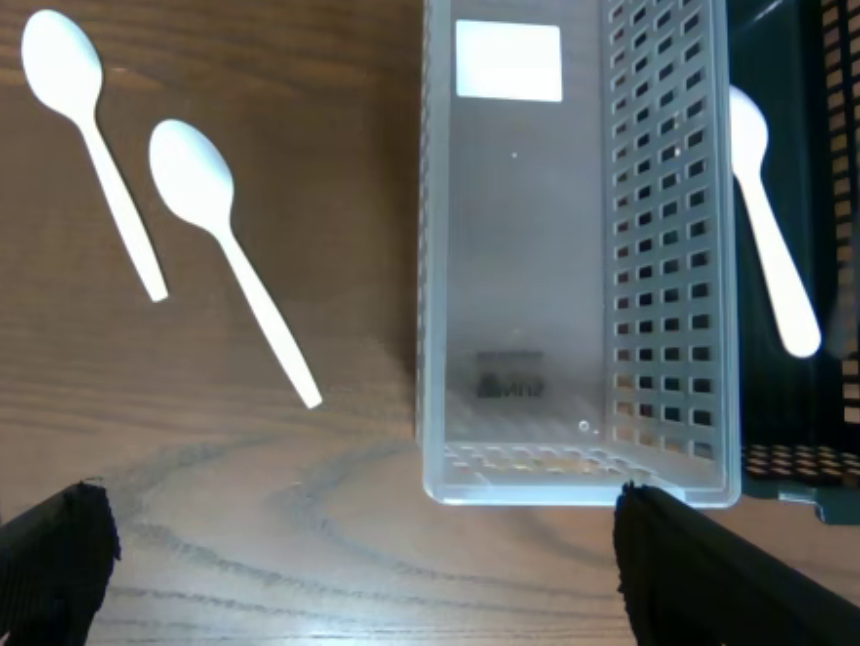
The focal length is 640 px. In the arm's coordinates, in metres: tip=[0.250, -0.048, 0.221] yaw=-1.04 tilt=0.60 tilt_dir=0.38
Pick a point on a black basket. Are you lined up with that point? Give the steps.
Black basket: at (849, 10)
Where the gripper would land if lowered straight down: (307, 419)
Error right in the image: about 0.285 m
Error up in the image: about 0.220 m
Image right, in the arm's axes = (cos(yaw), sin(yaw)) = (cos(-1.04), sin(-1.04)) = (0.506, -0.862)
Image up, in the arm's axes = (-sin(yaw), cos(yaw)) = (0.862, 0.506)
Move = error right * image right + error up * image up = 0.285 * (0.506, -0.862) + 0.220 * (0.862, 0.506) = (0.334, -0.134) m
New position = tip + move = (0.250, -0.048) + (0.334, -0.134) = (0.584, -0.182) m
Distance to move = sqrt(0.334^2 + (-0.134)^2) = 0.360 m
Lined up (within 0.02 m)? 0.360 >= 0.02, so no
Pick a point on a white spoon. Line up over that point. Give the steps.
White spoon: at (190, 168)
Where the gripper would land if lowered straight down: (307, 419)
Error right in the image: about -0.065 m
Error up in the image: about 0.129 m
Image right, in the arm's axes = (cos(yaw), sin(yaw)) = (cos(-1.04), sin(-1.04)) = (0.506, -0.862)
Image up, in the arm's axes = (-sin(yaw), cos(yaw)) = (0.862, 0.506)
Move = error right * image right + error up * image up = -0.065 * (0.506, -0.862) + 0.129 * (0.862, 0.506) = (0.078, 0.121) m
New position = tip + move = (0.250, -0.048) + (0.078, 0.121) = (0.328, 0.073) m
Distance to move = sqrt(0.078^2 + 0.121^2) = 0.144 m
Lined up to begin with (within 0.02 m)? 0.144 >= 0.02, so no
